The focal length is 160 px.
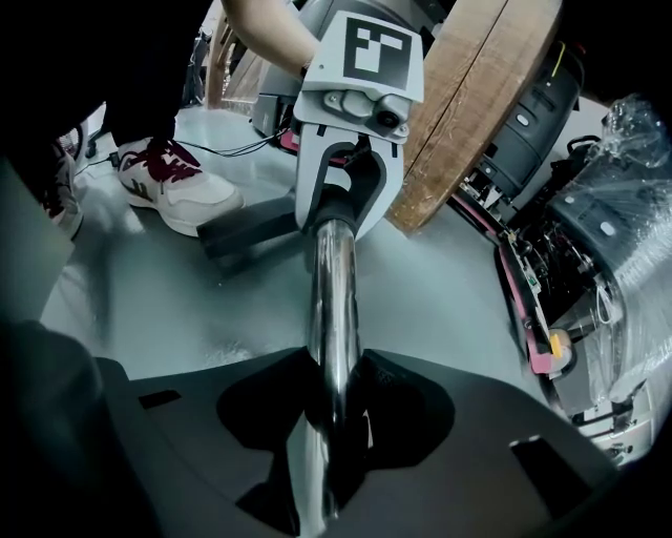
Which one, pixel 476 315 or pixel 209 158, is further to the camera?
pixel 209 158

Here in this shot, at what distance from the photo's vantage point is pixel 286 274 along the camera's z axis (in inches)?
7.25

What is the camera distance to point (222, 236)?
4.83 inches

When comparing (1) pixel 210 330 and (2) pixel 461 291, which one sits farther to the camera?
(2) pixel 461 291

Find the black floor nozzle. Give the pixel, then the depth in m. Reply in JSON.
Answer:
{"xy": [250, 233], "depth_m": 0.141}

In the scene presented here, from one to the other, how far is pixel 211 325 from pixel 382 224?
0.32 m

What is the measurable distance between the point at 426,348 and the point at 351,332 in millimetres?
162

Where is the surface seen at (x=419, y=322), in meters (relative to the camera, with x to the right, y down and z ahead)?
(0.117, 0.073, 0.206)

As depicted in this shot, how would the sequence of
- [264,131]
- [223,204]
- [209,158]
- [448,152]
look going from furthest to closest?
[264,131], [209,158], [448,152], [223,204]

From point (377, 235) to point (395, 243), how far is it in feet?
0.13

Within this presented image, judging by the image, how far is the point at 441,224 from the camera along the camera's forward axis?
17.40 inches

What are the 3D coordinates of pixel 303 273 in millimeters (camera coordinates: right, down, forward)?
(-41, 4, 193)

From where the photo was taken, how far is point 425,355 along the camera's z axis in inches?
7.04

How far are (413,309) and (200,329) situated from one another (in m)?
0.26

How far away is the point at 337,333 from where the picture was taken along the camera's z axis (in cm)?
8.7

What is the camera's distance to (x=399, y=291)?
0.740 feet

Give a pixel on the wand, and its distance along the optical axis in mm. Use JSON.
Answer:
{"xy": [334, 284], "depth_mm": 102}

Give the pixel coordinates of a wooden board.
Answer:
(473, 116)

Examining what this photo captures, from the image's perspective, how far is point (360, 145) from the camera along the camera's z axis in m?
0.14

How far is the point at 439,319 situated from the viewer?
0.22m
